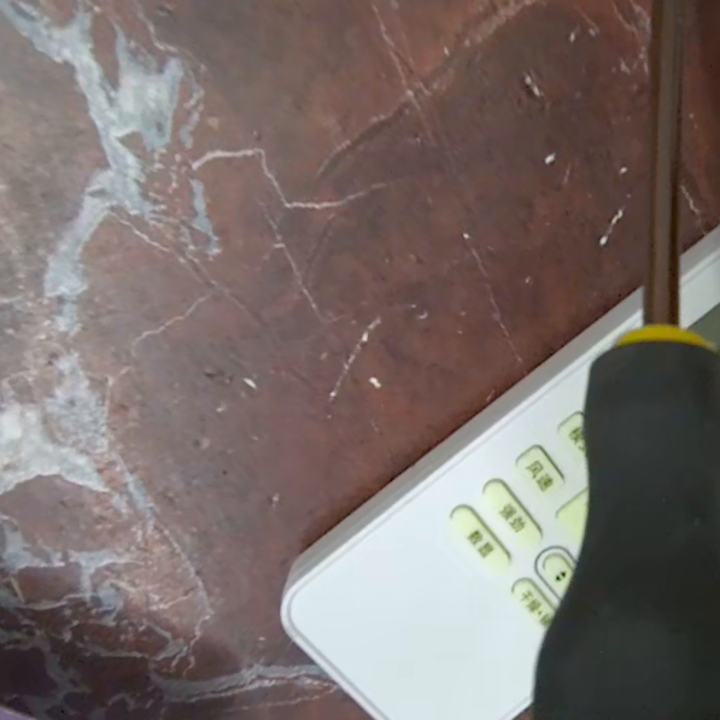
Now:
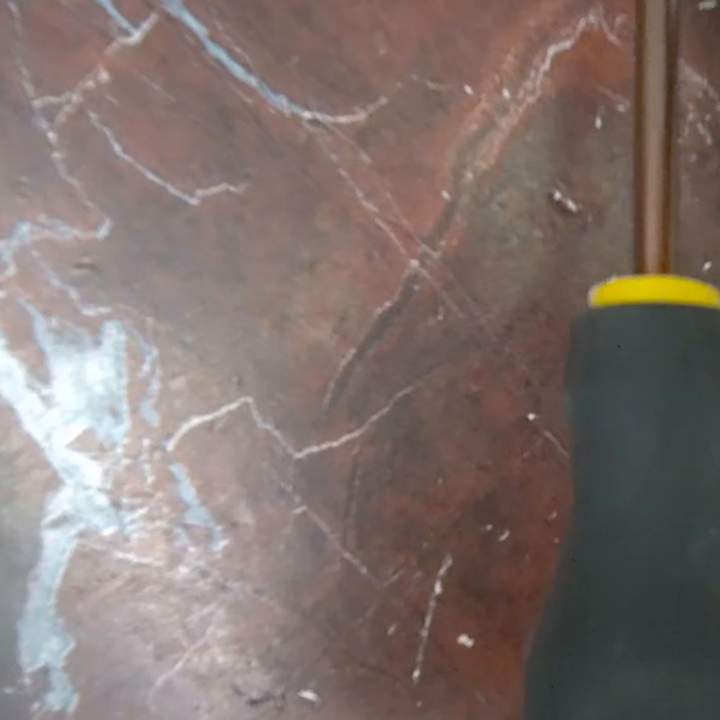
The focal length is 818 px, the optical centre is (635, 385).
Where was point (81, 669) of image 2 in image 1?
[88, 307]
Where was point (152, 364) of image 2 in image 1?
[197, 101]
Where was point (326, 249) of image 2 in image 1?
[347, 60]
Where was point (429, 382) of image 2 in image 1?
[398, 185]
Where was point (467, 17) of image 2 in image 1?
out of view
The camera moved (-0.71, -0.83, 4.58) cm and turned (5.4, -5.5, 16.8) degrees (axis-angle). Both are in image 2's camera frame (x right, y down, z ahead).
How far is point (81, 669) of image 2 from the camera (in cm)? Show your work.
Match in image 1: (88, 307)
Lens distortion: small, but non-square pixels can throw off triangulation
Depth ≈ 11.3 cm
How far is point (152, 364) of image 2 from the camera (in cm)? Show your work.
Match in image 1: (197, 101)
Lens distortion: small, but non-square pixels can throw off triangulation
Depth ≈ 11.1 cm
